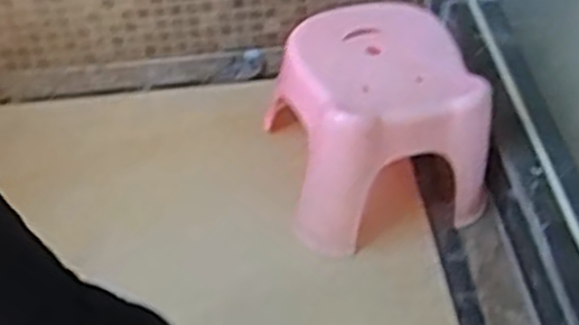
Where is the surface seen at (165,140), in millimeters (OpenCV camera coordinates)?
(-208, -37, 1394)

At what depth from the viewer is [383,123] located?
1.066 meters

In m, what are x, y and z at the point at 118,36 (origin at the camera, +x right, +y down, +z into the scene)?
(-0.310, -0.228, 1.502)

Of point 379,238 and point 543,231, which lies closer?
point 543,231

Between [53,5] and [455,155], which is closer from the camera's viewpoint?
[455,155]

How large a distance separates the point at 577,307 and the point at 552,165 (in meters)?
0.210

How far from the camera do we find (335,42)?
121.6cm

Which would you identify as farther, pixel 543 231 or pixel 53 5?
pixel 53 5

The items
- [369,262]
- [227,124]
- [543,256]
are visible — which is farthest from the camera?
[227,124]

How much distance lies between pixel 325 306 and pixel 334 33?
39.9cm

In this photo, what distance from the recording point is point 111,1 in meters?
1.438

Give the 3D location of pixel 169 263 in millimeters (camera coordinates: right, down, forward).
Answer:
(-178, 150, 1240)

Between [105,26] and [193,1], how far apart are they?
6.45 inches

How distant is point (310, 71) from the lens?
1181mm

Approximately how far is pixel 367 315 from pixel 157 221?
370 millimetres

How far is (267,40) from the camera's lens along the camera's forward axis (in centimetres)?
154.7

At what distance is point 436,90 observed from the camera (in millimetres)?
1146

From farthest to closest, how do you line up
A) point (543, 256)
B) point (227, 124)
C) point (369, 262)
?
1. point (227, 124)
2. point (369, 262)
3. point (543, 256)

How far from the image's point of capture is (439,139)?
43.93 inches

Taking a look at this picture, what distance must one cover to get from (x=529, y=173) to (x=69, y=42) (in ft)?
2.747

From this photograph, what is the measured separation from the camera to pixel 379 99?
3.720 ft

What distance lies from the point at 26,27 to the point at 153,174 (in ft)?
1.190

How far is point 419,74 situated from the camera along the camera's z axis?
117.1 centimetres
